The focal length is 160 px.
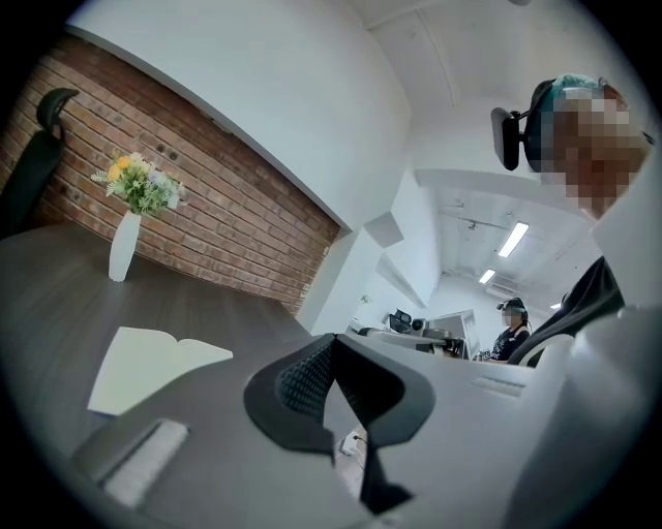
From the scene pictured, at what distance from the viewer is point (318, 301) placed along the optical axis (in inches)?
41.09

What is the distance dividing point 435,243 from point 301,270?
298.0 cm

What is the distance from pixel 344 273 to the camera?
3.449 ft

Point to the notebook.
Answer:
(155, 367)

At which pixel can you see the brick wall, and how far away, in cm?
(238, 237), 69.9 cm

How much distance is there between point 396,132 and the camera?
1.105m

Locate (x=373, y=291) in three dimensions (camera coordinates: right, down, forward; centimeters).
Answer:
(54.7, 40.9, 200.3)

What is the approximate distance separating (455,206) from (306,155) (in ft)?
8.951

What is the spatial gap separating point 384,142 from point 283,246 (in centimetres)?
111.5

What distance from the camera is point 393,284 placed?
2321mm

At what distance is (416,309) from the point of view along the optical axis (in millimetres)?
4055

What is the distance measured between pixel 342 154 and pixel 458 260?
14.497 feet

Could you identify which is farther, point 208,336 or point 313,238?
point 313,238

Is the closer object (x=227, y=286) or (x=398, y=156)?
(x=227, y=286)

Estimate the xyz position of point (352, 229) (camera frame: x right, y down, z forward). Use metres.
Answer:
(0.136, -0.216, 1.060)

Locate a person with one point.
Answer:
[510, 329]

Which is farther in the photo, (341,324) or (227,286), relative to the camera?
(341,324)

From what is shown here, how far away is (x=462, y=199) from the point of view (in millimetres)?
1999

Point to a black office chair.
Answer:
[37, 155]

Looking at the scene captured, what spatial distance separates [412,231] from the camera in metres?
1.827

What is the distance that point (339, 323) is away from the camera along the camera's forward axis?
117.6 cm
